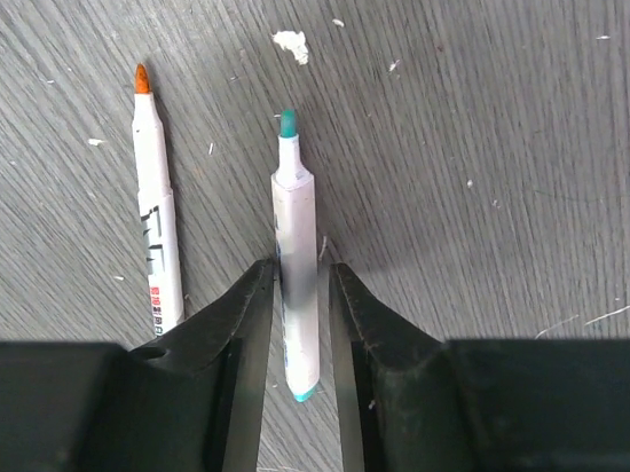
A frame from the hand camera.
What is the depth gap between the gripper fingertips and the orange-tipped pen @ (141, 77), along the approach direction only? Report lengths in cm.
1.8
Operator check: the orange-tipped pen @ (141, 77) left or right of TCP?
left
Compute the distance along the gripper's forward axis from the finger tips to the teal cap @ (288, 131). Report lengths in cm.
1.6
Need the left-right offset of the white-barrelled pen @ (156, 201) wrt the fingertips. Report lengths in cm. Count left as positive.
4.1
